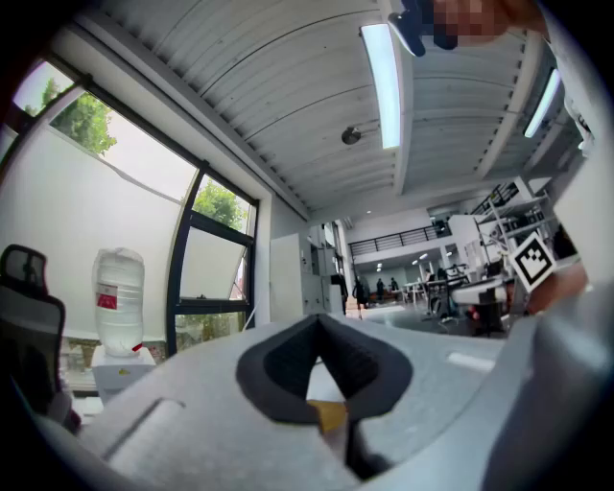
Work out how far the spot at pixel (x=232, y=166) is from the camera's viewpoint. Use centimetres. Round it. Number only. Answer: 142
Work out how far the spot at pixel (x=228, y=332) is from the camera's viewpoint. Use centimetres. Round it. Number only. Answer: 135
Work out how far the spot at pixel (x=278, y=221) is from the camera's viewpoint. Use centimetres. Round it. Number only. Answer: 204
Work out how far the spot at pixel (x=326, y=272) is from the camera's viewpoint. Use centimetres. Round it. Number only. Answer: 198
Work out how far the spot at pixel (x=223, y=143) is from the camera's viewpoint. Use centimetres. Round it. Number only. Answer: 121
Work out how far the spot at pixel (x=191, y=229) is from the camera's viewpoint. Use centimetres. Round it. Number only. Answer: 118
